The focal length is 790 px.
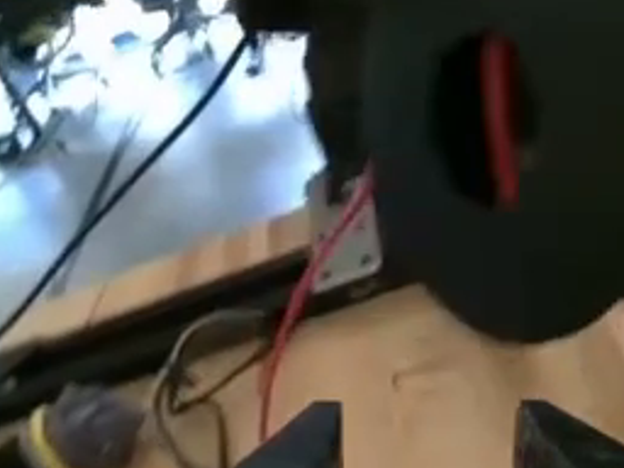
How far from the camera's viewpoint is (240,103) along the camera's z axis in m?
4.142

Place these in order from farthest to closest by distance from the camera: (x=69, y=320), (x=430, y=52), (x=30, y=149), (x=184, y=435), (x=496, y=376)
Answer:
(x=30, y=149) → (x=69, y=320) → (x=184, y=435) → (x=496, y=376) → (x=430, y=52)

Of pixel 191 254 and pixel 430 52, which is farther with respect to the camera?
pixel 191 254

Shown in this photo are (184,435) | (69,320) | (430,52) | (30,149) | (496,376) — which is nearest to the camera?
(430,52)

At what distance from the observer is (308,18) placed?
17.5cm

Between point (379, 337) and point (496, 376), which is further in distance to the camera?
point (379, 337)

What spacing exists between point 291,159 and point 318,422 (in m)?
3.141

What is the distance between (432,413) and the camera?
442 millimetres

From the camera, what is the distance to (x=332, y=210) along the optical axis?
2.119 feet

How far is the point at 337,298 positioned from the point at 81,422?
19.3 cm

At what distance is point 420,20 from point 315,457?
9.1cm

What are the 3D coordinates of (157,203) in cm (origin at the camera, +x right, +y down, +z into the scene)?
(-64.4, -12.2, 341.2)

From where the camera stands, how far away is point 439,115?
14.5cm

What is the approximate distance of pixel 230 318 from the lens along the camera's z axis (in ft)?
1.886

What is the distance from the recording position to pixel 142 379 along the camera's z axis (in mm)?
594

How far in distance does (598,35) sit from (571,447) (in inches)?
2.39

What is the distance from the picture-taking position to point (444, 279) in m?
0.143

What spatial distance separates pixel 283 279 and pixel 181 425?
146 millimetres

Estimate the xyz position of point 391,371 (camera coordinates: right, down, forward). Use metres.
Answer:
(0.050, 0.087, 0.491)

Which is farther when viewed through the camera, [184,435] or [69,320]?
[69,320]

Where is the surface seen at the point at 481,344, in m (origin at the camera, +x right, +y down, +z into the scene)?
(0.105, 0.068, 0.477)

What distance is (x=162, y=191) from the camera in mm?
3506

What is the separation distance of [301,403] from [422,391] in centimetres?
8.3
